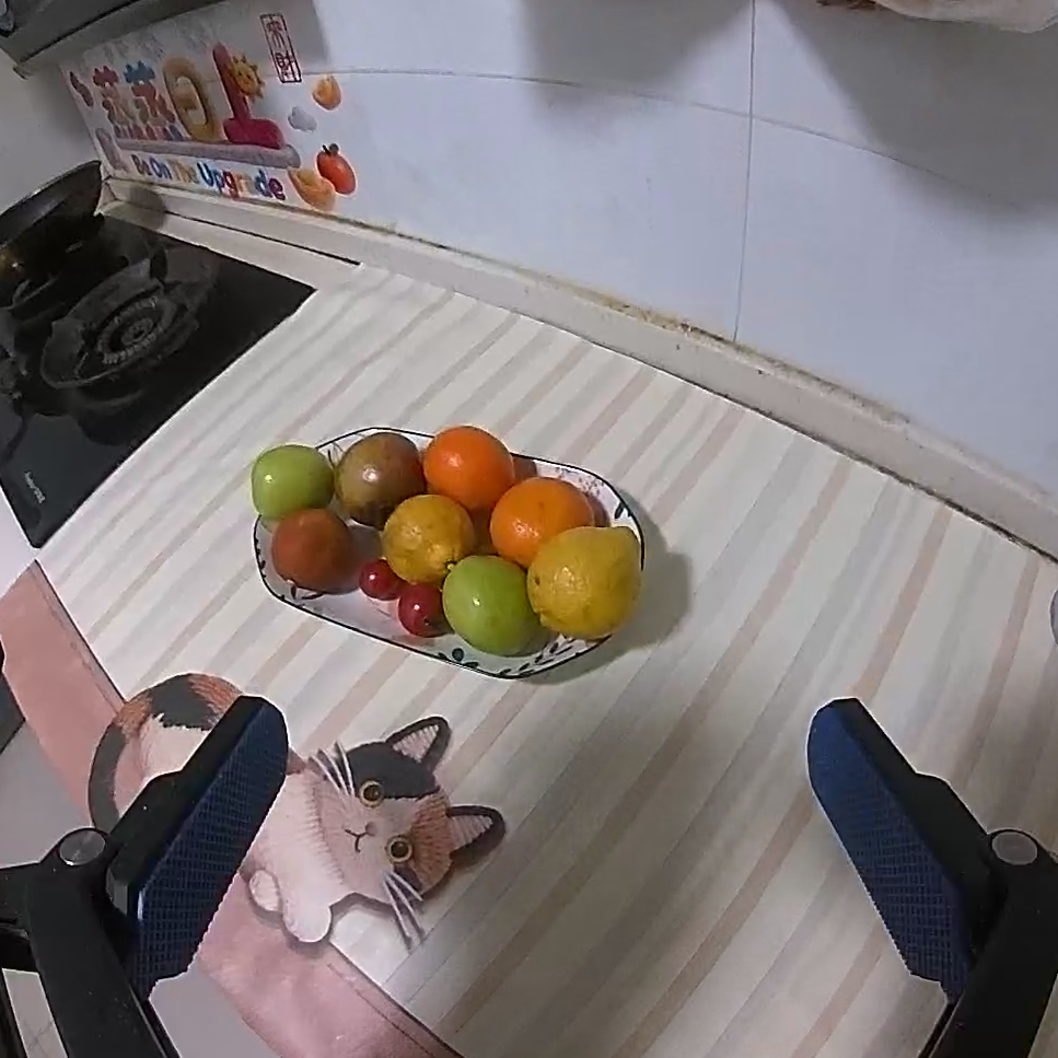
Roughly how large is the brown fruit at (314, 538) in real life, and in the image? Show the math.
Physical span ≈ 5.3 cm
Endpoints: (314, 509), (314, 590)
Span in the image = 590 - 509 = 81 px
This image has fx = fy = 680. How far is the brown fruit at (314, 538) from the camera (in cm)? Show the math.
Distance = focal length × physical span / span in the image = 680 × 5.3 / 81 = 44.5 cm
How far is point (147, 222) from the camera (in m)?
0.920
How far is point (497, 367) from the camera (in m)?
0.574
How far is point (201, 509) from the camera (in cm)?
52.1
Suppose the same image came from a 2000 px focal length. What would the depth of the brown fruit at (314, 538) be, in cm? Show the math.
Distance = focal length × physical span / span in the image = 2000 × 5.3 / 81 = 130.9 cm
